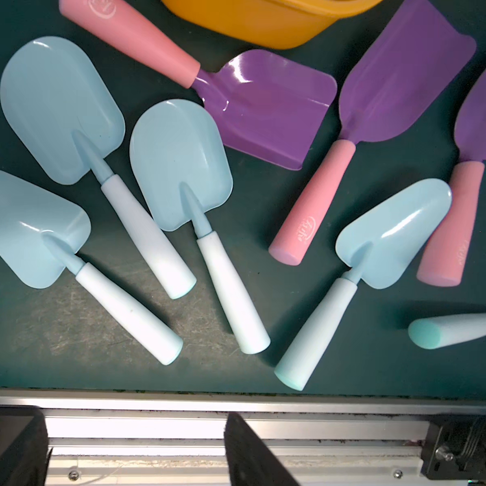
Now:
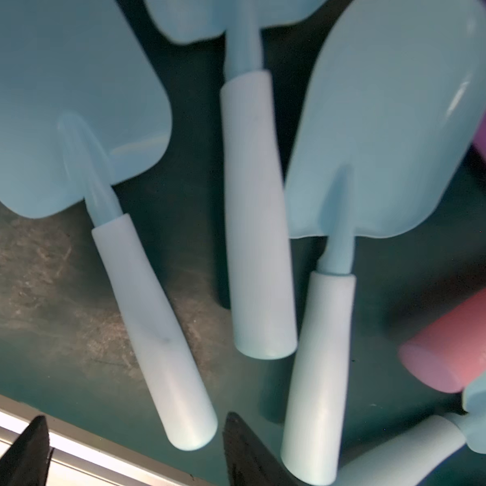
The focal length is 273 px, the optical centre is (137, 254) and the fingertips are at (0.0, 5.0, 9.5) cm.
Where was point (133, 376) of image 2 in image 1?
[135, 343]
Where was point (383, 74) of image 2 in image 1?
[165, 145]
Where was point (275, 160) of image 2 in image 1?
[138, 205]
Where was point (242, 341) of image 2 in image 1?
[169, 292]
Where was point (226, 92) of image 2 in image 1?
[103, 191]
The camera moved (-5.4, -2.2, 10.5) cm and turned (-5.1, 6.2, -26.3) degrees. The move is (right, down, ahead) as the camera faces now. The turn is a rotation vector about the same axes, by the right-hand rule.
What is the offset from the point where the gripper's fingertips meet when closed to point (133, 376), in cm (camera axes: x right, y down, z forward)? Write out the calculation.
Match in image 1: (135, 343)
Lens distortion: small
Corrected for the turn = (135, 343) rotated by (5.1, -6.2, 26.3) degrees = (73, 302)
Parallax in y = 302 - 376 = -74 px
Pixels from centre = 302 - 254 = 48 px
Depth = (focal length · move down - pixels from centre · move ahead) / parallax = (273 · (-2.2) - 48 · 10.5) / (-74) = (-600.6 - 504) / (-74) = -1104.6 / (-74) = 14.9 cm
Right of the camera ≈ -0.2 cm
Down from the camera ≈ 6.2 cm
Offset = (right, down, depth) - fingertips = (-0.2, 6.2, 14.9) - (0.0, 5.0, 9.5) = (-0.2, 1.2, 5.4) cm
Between the fingers? no
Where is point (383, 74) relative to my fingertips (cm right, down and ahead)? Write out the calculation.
Match in image 1: (165, 145)
Lens distortion: small
Corrected for the turn = (165, 145) rotated by (5.1, -6.2, 26.3) degrees = (189, 136)
Parallax in x = 189 - 383 = -194 px
Pixels from centre = 189 - 137 = 52 px
Depth = (focal length · move right - pixels from centre · move ahead) / parallax = (273 · (-5.4) - 52 · 10.5) / (-194) = (-1474.2 - 546) / (-194) = -2020.2 / (-194) = 10.4 cm
Right of the camera ≈ 9.4 cm
Down from the camera ≈ -6.5 cm
Offset = (right, down, depth) - fingertips = (9.4, -6.5, 10.4) - (0.0, 5.0, 9.5) = (9.4, -11.5, 0.9) cm
Between the fingers? no
